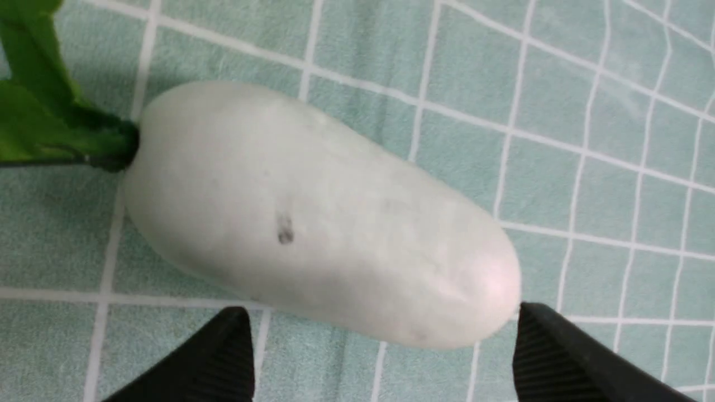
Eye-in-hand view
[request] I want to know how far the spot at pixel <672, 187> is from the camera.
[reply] 28 cm
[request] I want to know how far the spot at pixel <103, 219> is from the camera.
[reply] 14 cm
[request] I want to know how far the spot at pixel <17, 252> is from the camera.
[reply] 13 cm
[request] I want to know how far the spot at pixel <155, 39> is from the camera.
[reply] 14 cm
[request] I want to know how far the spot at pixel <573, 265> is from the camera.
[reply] 24 cm
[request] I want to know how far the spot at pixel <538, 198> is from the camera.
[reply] 22 cm
